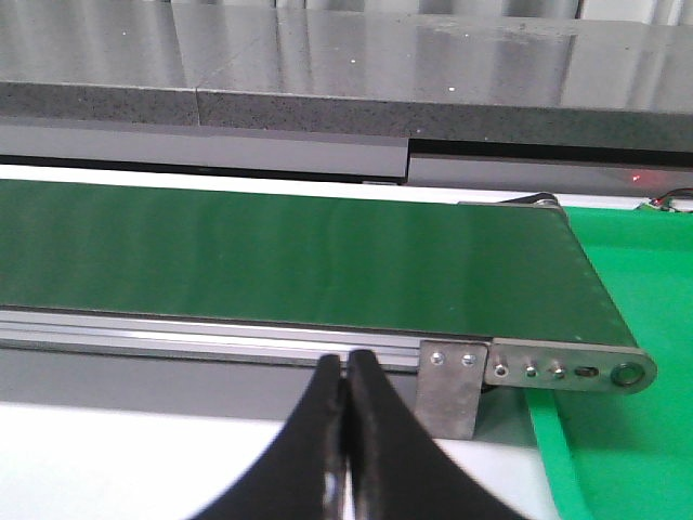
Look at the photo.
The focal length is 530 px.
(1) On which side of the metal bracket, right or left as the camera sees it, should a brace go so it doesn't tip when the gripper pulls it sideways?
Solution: left
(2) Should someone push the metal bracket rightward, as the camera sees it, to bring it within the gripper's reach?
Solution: no
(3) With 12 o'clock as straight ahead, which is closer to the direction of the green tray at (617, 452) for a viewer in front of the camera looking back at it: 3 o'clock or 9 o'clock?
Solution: 9 o'clock
